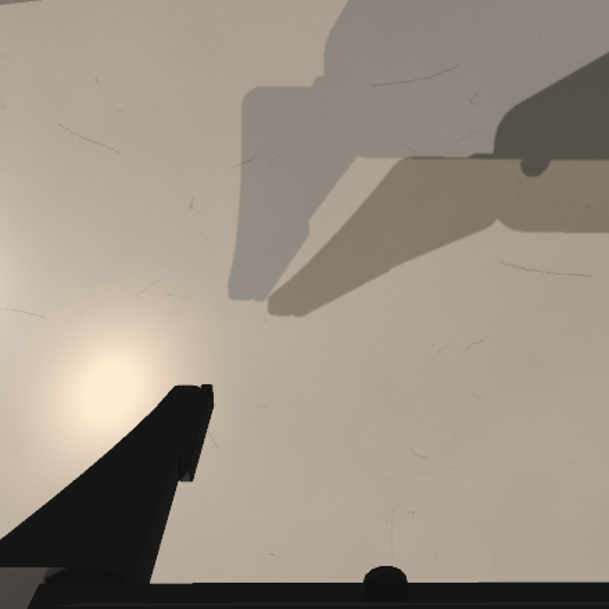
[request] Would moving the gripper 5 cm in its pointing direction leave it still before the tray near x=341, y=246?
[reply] no
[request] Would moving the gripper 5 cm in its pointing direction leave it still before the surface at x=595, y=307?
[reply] no
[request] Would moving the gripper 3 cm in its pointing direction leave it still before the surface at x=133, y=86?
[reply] no
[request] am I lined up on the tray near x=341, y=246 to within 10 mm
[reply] no
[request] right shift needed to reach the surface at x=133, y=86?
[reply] no
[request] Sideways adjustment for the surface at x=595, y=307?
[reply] 3.5 cm right
